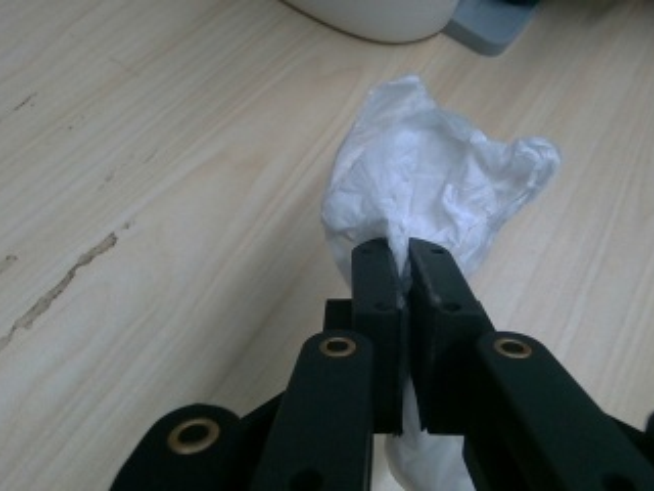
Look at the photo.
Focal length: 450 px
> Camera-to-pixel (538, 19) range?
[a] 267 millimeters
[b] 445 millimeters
[a] 267 millimeters
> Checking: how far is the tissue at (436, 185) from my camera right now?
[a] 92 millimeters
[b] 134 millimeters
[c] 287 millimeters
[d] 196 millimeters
[b] 134 millimeters
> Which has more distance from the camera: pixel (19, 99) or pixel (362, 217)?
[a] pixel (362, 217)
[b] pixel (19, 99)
[b] pixel (19, 99)
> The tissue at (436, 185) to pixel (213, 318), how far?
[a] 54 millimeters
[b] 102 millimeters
[b] 102 millimeters
